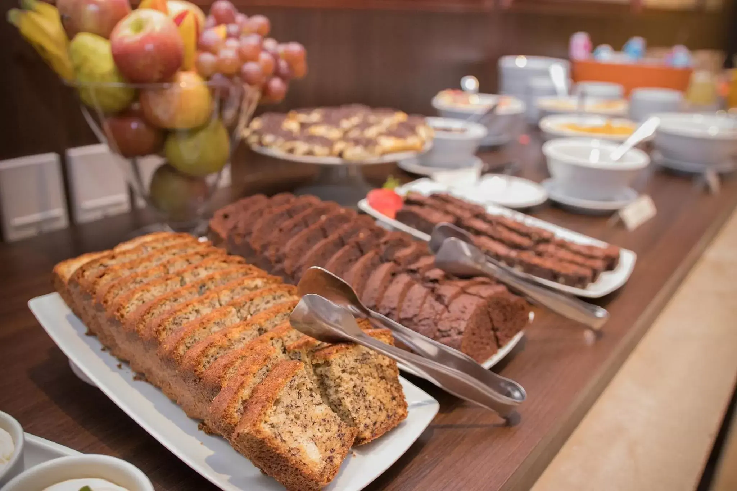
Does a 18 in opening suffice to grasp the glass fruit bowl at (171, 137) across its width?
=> yes
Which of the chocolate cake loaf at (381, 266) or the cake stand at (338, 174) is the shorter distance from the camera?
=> the chocolate cake loaf
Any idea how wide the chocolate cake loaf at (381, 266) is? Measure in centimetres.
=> 11.9 cm
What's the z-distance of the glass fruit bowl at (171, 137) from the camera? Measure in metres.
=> 0.845 m
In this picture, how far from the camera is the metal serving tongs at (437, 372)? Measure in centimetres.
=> 64.7 cm
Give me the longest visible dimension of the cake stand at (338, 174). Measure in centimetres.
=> 24.1 cm
